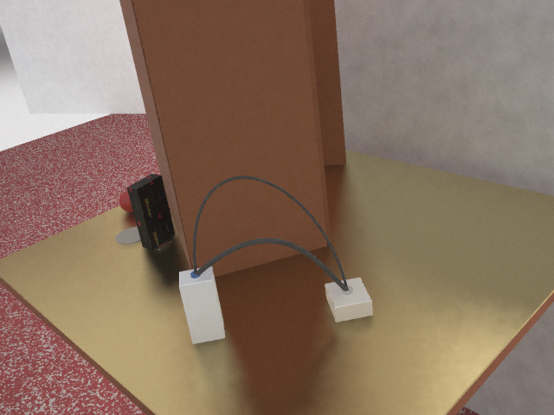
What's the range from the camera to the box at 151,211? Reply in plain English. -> The range from the camera to the box at 151,211 is 4.6 feet.
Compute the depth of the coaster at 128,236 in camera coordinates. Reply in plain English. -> Along the camera's viewing axis, the coaster at 128,236 is 5.0 feet out.
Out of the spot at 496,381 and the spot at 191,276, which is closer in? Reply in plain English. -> Between the spot at 496,381 and the spot at 191,276, the one closer to the camera is the spot at 191,276.
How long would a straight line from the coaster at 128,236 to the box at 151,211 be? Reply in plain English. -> As the crow flies, the coaster at 128,236 to the box at 151,211 is 0.5 feet.
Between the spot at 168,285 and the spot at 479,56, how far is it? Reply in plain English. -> The straight-line distance between the spot at 479,56 and the spot at 168,285 is 3.2 feet.
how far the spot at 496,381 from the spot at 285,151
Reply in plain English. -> The direct distance between the spot at 496,381 and the spot at 285,151 works out to 3.9 feet.
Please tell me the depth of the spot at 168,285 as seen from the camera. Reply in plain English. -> The range from the camera to the spot at 168,285 is 4.2 feet.
